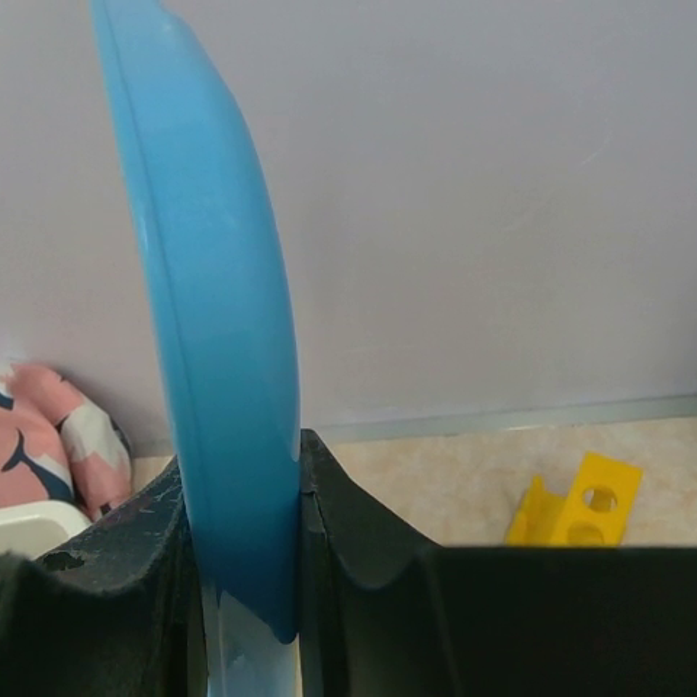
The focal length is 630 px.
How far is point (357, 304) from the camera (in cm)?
52.9
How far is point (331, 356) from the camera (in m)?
0.574
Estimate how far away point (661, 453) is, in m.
0.538
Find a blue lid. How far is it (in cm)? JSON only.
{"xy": [198, 195], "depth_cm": 8.5}
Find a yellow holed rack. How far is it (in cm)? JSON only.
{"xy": [578, 519], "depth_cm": 42.3}
